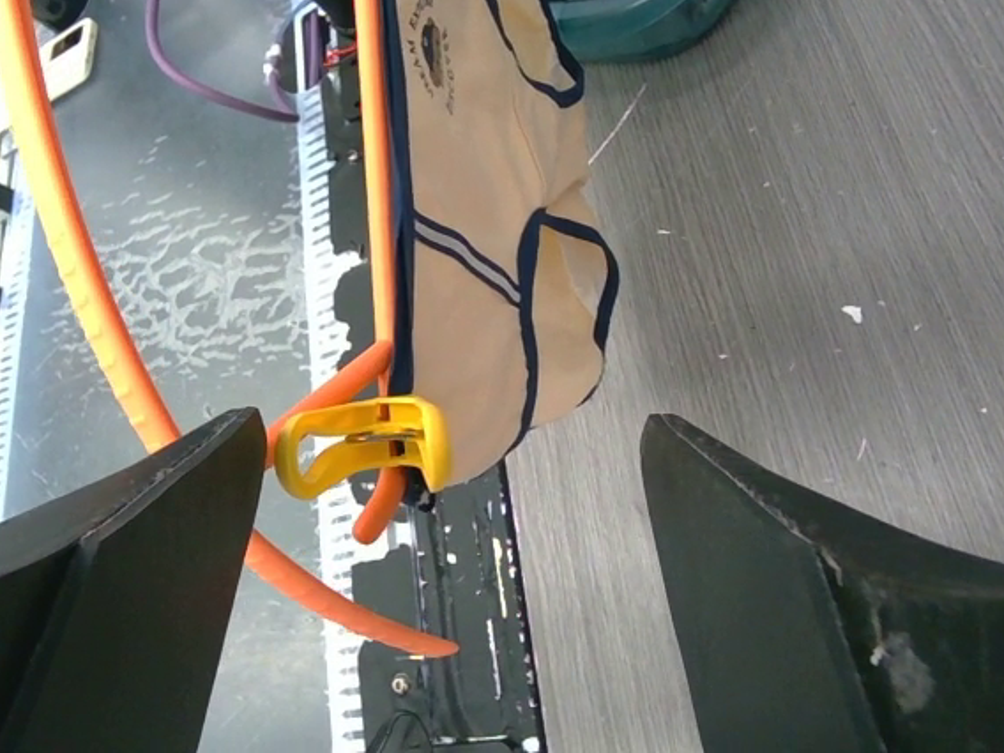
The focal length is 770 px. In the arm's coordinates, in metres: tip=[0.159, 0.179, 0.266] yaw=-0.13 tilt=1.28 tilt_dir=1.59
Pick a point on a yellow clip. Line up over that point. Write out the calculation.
Yellow clip: pixel (391, 430)
Going straight down, the gripper lands at: (703, 548)
Offset right in the picture: about -0.021 m
Offset up in the picture: about 0.005 m
Picture right, in the arm's axes = (cos(yaw), sin(yaw)) = (cos(-0.13), sin(-0.13)) = (0.992, -0.130)
Picture up, in the arm's axes = (-sin(yaw), cos(yaw)) = (0.130, 0.992)
Move = offset right * picture right + offset up * picture up = -0.021 * (0.992, -0.130) + 0.005 * (0.130, 0.992) = (-0.020, 0.008) m
Target = tip + move = (0.159, 0.179) + (-0.020, 0.008) = (0.139, 0.187) m
Distance to move = sqrt((-0.020)^2 + 0.008^2) = 0.022 m
Lined up before moving (within 0.02 m)? 0.022 >= 0.02, so no
